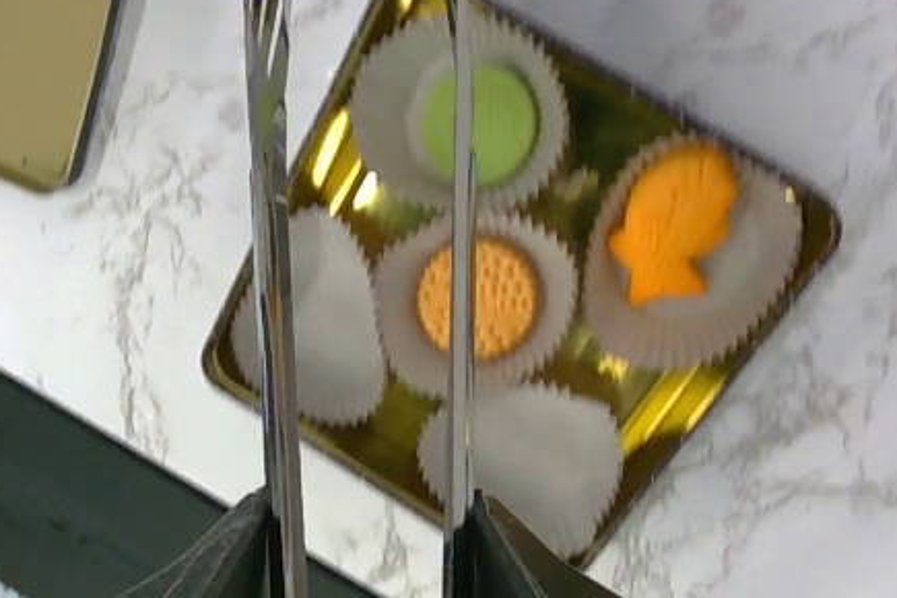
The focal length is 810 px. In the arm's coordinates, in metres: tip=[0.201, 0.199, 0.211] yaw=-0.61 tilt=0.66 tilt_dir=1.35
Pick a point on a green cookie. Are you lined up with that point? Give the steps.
Green cookie: pixel (504, 133)
Spot straight below the gripper: (499, 340)
Offset right in the image ≈ -0.001 m
Offset up in the image ≈ 0.078 m
Image right, in the arm's axes = (cos(yaw), sin(yaw)) = (cos(-0.61), sin(-0.61)) = (0.820, -0.573)
Image up, in the arm's axes = (-sin(yaw), cos(yaw)) = (0.573, 0.820)
Move = offset right * image right + offset up * image up = -0.001 * (0.820, -0.573) + 0.078 * (0.573, 0.820) = (0.044, 0.065) m
Goal = tip + move = (0.201, 0.199) + (0.044, 0.065) = (0.245, 0.264) m
Distance to move = sqrt(0.044^2 + 0.065^2) = 0.078 m
Lined up (within 0.02 m)? 0.078 >= 0.02, so no
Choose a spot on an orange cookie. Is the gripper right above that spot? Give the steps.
Orange cookie: pixel (683, 198)
Spot straight below the gripper: (499, 340)
Offset right in the image ≈ 0.062 m
Offset up in the image ≈ 0.054 m
Image right, in the arm's axes = (cos(yaw), sin(yaw)) = (cos(-0.61), sin(-0.61)) = (0.820, -0.573)
Image up, in the arm's axes = (-sin(yaw), cos(yaw)) = (0.573, 0.820)
Move = offset right * image right + offset up * image up = 0.062 * (0.820, -0.573) + 0.054 * (0.573, 0.820) = (0.082, 0.009) m
Goal = tip + move = (0.201, 0.199) + (0.082, 0.009) = (0.283, 0.208) m
Distance to move = sqrt(0.082^2 + 0.009^2) = 0.082 m
Lined up (within 0.02 m)? 0.082 >= 0.02, so no
